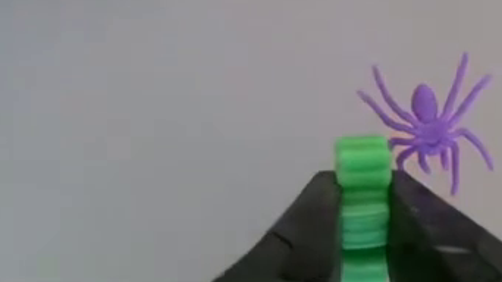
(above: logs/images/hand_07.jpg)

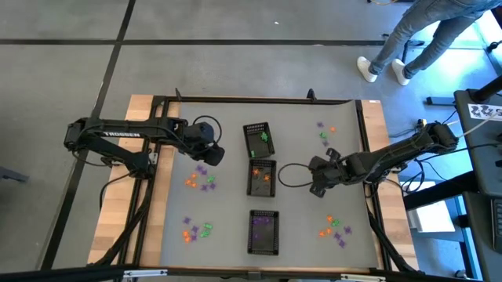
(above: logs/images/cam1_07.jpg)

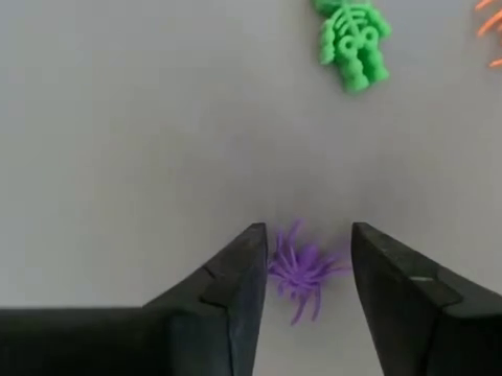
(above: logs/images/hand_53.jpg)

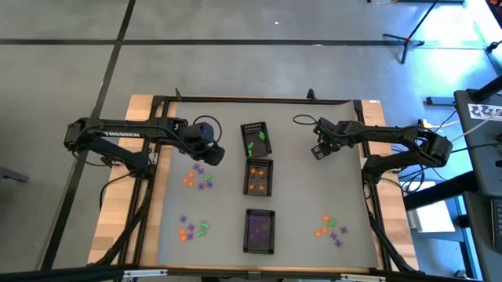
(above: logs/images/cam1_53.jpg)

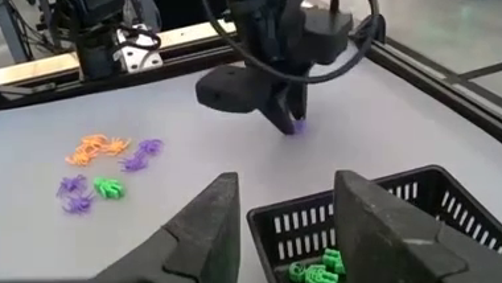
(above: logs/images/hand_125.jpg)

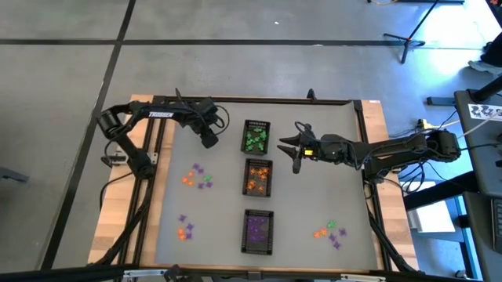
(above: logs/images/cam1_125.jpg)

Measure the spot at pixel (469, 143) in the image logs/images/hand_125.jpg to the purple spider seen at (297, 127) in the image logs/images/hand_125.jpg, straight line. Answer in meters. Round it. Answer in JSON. {"value_m": 0.17}
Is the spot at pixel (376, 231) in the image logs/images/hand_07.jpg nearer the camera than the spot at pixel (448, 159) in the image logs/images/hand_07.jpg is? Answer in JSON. {"value": true}
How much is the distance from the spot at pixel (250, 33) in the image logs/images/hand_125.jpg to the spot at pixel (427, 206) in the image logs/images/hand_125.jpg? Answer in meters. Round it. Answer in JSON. {"value_m": 0.22}
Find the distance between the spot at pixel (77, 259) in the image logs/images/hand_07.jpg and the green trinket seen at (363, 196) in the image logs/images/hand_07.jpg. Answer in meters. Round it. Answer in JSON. {"value_m": 0.13}
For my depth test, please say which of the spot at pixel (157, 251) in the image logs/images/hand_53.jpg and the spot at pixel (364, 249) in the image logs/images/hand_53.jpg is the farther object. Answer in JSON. {"value": "spot at pixel (157, 251) in the image logs/images/hand_53.jpg"}
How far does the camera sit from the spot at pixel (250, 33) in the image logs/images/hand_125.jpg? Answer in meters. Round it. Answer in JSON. {"value_m": 0.41}
